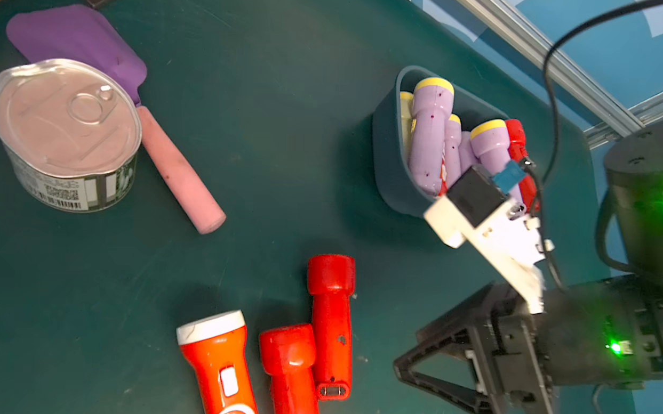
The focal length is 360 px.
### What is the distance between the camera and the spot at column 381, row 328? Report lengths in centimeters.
I'd say 37.3 cm.

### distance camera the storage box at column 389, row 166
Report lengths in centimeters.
I'd estimate 39.4 cm.

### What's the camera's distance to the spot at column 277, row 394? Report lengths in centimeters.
27.7 cm, roughly.

